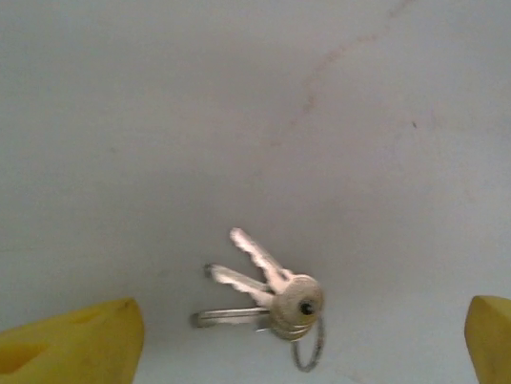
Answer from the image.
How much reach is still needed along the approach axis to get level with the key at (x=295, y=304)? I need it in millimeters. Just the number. 25
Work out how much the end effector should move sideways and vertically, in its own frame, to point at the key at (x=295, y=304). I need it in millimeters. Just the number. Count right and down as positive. (-2, 20)
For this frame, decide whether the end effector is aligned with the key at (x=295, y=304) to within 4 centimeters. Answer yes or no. yes
